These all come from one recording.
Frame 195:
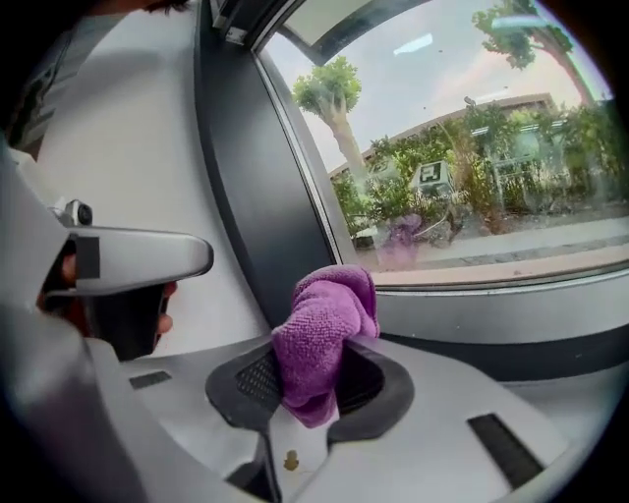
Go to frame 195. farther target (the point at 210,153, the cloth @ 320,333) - the point at 210,153
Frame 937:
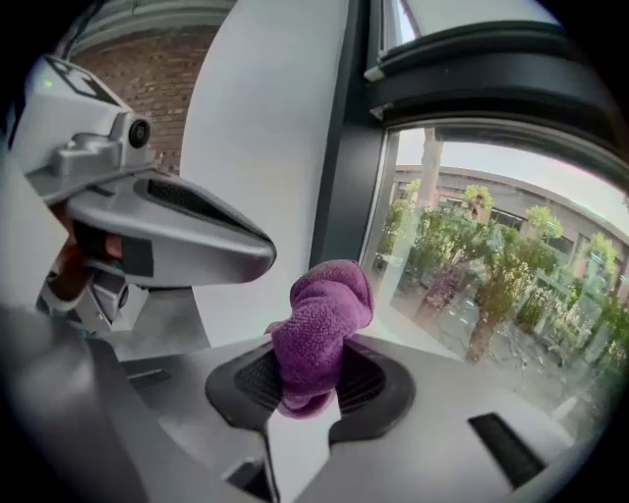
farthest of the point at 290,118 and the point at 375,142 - the point at 375,142
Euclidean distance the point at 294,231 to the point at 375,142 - 25 centimetres
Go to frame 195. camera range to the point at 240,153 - 13 centimetres
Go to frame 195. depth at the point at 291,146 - 19 centimetres
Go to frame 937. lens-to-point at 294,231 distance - 30 centimetres
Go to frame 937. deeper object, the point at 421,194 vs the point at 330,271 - the point at 421,194
